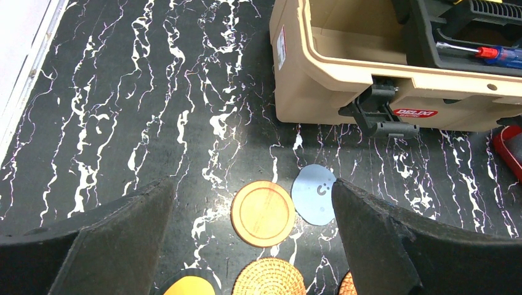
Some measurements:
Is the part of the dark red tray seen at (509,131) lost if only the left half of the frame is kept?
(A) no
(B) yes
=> (B) yes
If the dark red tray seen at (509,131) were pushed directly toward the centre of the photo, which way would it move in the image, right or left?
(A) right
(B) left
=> (B) left
